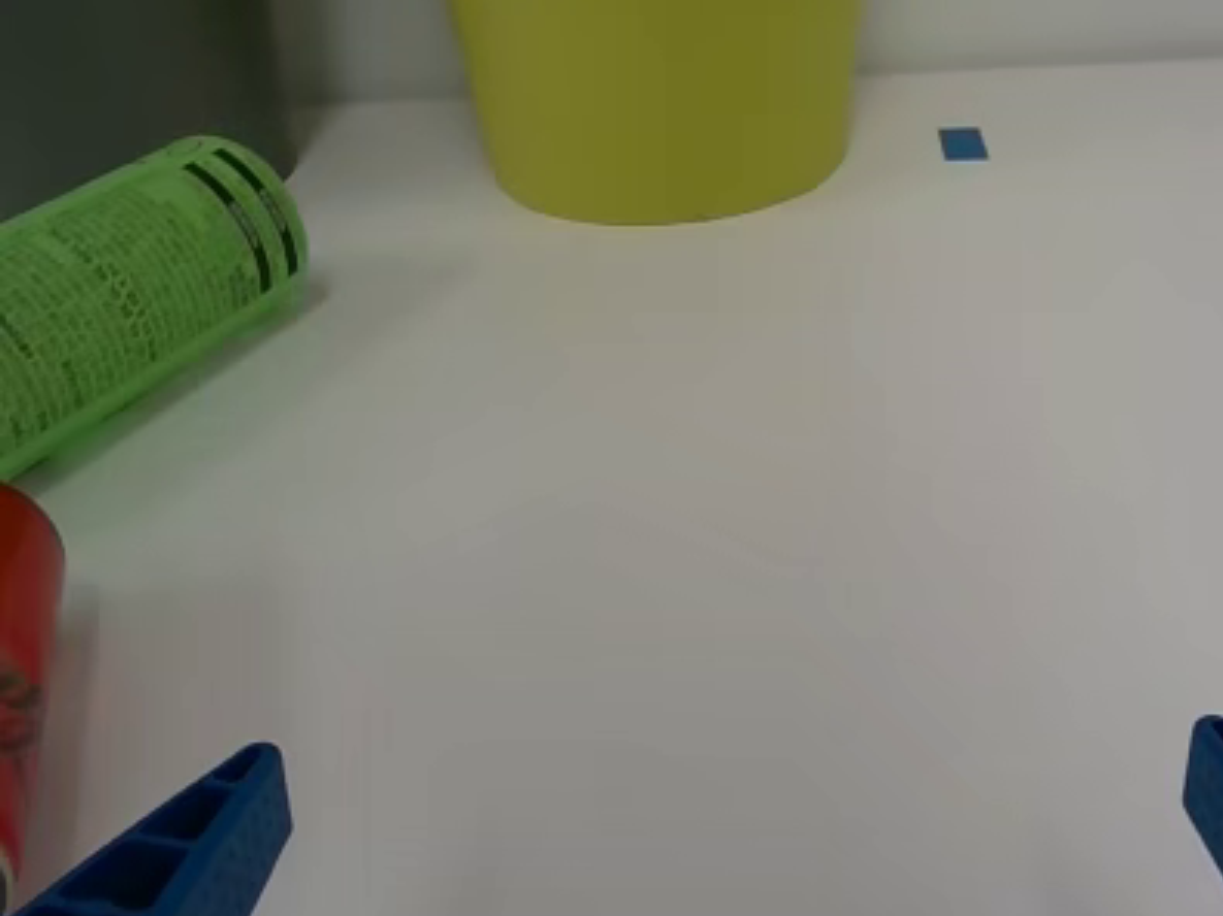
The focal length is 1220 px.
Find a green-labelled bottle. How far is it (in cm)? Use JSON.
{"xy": [100, 298], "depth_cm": 35.0}
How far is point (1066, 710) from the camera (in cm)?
26.2
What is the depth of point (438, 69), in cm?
63.0
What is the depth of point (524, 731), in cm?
26.4
